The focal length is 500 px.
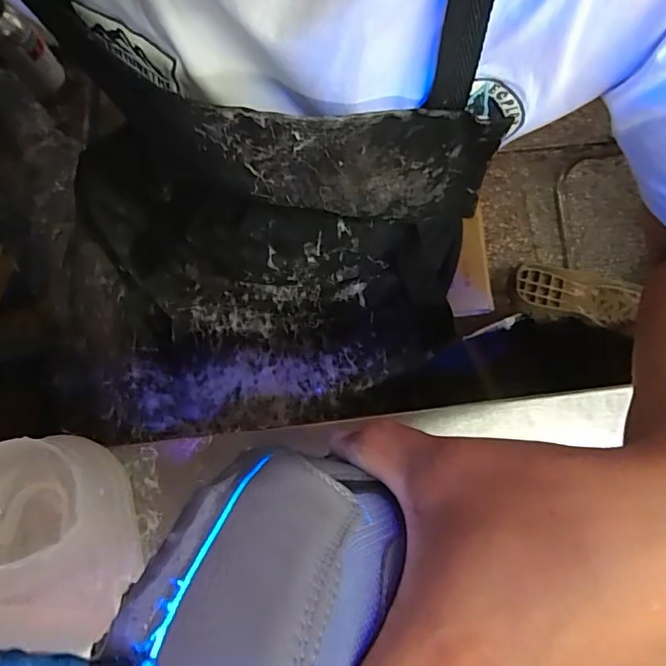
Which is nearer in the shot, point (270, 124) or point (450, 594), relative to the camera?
point (450, 594)

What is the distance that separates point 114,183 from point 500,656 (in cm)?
48.5

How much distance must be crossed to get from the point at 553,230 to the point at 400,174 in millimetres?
1063

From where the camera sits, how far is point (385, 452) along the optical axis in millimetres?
193

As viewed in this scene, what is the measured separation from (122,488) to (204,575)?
0.894 ft

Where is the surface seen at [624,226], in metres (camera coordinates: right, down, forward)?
(0.703, -0.258, 1.226)

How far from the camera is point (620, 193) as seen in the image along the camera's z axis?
123.5 centimetres

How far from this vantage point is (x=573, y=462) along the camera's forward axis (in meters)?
0.158

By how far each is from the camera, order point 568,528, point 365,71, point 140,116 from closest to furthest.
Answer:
point 568,528, point 365,71, point 140,116

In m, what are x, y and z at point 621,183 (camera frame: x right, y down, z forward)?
(0.706, -0.368, 1.240)

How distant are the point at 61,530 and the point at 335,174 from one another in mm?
282

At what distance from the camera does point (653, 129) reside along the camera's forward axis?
252 mm

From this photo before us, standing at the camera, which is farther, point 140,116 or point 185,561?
point 140,116

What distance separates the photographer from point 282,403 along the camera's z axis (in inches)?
19.04

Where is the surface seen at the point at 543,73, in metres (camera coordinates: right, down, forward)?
(0.097, -0.121, 0.233)

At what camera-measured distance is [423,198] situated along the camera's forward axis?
319 mm

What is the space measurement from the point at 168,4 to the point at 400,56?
0.348 feet

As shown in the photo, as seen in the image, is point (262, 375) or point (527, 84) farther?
point (262, 375)

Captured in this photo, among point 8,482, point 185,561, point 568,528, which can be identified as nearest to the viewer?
point 185,561

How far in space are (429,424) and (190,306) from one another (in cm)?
25.0

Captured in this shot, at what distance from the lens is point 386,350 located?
1.572 feet

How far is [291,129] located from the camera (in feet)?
0.794

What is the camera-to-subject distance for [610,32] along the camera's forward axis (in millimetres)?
221
